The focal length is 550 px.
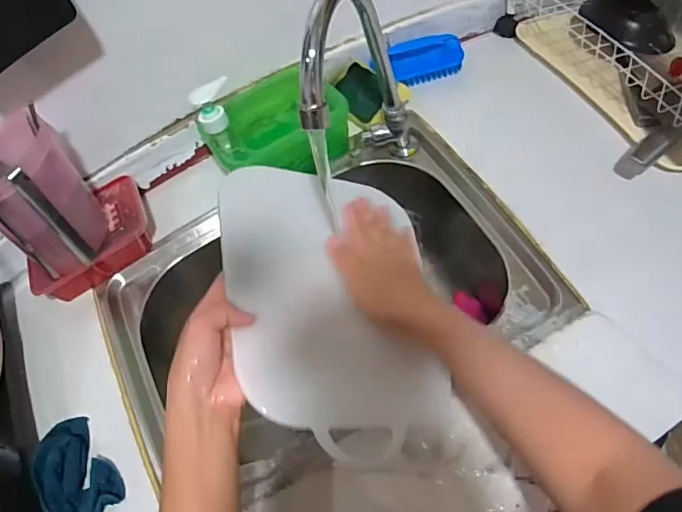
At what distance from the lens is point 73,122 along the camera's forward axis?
0.626 meters

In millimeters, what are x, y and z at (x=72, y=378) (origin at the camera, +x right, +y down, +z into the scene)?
(-318, 133, 574)

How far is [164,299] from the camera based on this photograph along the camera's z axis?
62.2 centimetres

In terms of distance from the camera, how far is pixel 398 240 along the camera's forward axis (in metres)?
0.541

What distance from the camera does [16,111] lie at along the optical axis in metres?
0.528

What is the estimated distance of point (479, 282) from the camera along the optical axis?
0.704 m

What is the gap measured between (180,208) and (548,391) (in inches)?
20.10

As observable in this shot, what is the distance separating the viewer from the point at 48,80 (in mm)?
528

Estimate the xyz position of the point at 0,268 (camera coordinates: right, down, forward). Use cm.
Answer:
(-46.5, -0.3, 64.4)

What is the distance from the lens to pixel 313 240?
1.654 feet

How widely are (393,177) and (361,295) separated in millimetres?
267

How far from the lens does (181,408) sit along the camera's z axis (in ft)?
1.234

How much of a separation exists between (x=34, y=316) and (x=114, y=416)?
217mm

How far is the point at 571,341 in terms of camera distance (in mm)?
501

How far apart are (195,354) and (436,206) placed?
15.92 inches

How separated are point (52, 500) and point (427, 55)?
71.6 cm

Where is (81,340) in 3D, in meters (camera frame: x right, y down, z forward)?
(-0.315, 0.091, 0.601)
